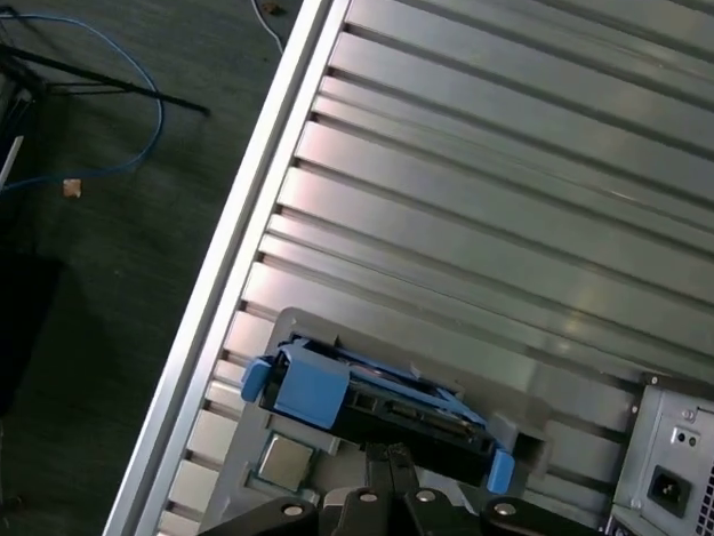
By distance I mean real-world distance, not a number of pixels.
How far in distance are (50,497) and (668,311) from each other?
136.7 cm

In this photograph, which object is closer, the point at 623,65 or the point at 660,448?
the point at 660,448

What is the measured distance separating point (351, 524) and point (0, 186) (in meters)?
1.15

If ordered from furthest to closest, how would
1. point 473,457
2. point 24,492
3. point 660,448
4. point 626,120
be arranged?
point 24,492, point 626,120, point 660,448, point 473,457

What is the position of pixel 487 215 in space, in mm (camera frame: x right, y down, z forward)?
(102, -41, 353)

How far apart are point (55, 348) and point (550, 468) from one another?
120.5cm

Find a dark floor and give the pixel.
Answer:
(98,279)

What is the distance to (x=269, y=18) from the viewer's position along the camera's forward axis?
121.9 centimetres

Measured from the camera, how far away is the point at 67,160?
117.7 cm

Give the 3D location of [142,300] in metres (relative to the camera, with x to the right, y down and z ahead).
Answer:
(-0.545, 0.081, 1.143)

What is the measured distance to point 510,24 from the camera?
14.31 inches

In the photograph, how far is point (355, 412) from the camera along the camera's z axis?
189mm

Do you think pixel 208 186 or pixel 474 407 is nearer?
pixel 474 407

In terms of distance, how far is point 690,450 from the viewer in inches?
11.58

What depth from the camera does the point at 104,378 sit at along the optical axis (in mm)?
1126

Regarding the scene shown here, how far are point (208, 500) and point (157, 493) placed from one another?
0.129 ft

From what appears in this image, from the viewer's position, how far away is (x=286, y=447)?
1.040 feet

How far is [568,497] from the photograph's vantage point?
337 mm
